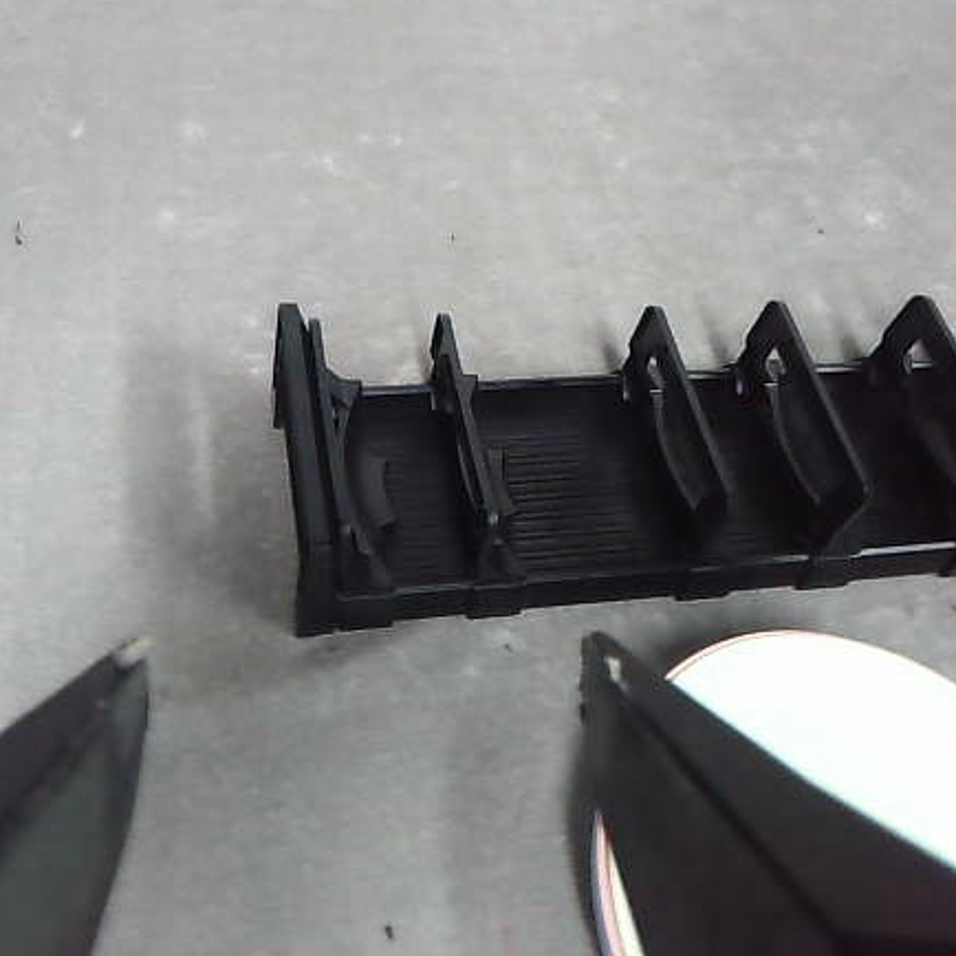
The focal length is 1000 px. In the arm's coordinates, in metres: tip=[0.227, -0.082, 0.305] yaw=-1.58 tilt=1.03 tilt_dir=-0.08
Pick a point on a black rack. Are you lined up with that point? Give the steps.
Black rack: pixel (637, 492)
Spot straight below the gripper: below the image
Offset right in the image ≈ 0.156 m
Offset up in the image ≈ 0.214 m
Image right, in the arm's axes = (cos(yaw), sin(yaw)) = (cos(-1.58), sin(-1.58)) = (-0.009, -1.000)
Image up, in the arm's axes = (-sin(yaw), cos(yaw)) = (1.000, -0.009)
Move = offset right * image right + offset up * image up = 0.156 * (-0.009, -1.000) + 0.214 * (1.000, -0.009) = (0.213, -0.158) m
New position = tip + move = (0.227, -0.082) + (0.213, -0.158) = (0.440, -0.240) m
Distance to move = sqrt(0.213^2 + (-0.158)^2) = 0.265 m
Lined up (within 0.02 m)? 0.265 >= 0.02, so no
